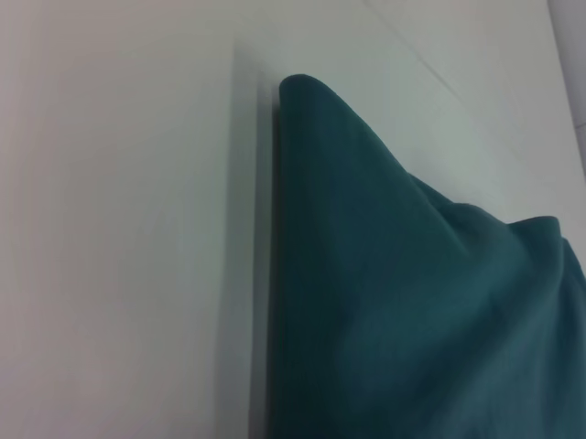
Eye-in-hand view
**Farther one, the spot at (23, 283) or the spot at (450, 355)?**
The spot at (450, 355)

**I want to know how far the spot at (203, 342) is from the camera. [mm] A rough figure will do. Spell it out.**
One hundred ninety-one millimetres

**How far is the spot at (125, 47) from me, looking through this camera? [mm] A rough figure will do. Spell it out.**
One hundred ninety-eight millimetres

